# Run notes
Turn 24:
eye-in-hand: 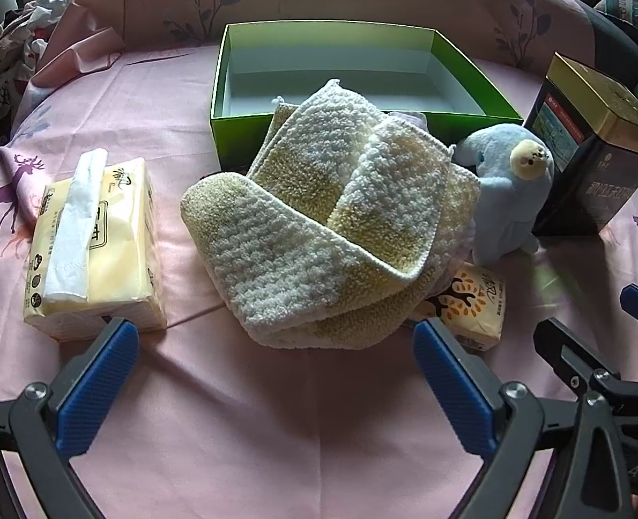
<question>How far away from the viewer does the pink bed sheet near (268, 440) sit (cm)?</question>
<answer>around 16.6 centimeters</answer>
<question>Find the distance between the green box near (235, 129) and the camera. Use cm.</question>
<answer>around 21.1 centimeters</answer>
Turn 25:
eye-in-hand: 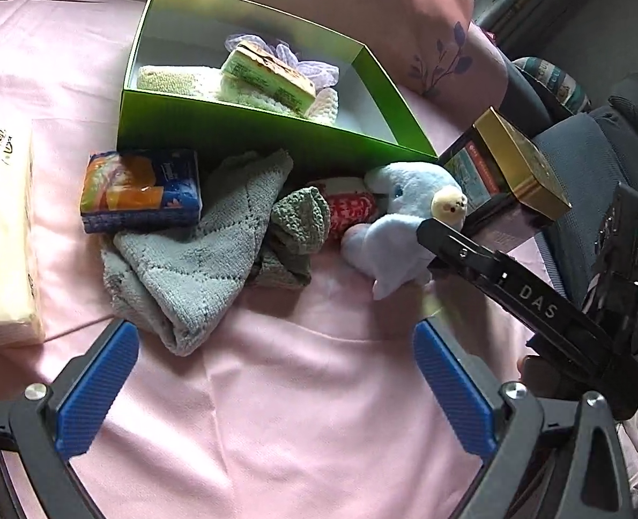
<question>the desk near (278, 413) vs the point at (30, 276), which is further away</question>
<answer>the desk near (278, 413)</answer>
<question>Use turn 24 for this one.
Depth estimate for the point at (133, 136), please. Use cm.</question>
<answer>around 28.5 centimeters</answer>
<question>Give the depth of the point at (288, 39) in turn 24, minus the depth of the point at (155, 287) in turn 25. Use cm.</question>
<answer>17.8 centimeters</answer>
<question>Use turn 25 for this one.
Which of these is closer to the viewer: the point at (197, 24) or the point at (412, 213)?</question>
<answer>the point at (412, 213)</answer>
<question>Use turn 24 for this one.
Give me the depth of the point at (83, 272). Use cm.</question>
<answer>around 14.5 centimeters</answer>
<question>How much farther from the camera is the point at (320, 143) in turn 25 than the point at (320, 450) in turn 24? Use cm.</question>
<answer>6.2 centimeters</answer>
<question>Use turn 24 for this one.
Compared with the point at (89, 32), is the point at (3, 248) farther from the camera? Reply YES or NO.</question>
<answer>NO</answer>
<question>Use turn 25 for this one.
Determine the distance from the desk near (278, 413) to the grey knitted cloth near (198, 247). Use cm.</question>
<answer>around 10.7 centimeters</answer>
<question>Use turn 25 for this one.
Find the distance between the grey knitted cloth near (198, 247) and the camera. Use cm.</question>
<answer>around 17.3 centimeters</answer>
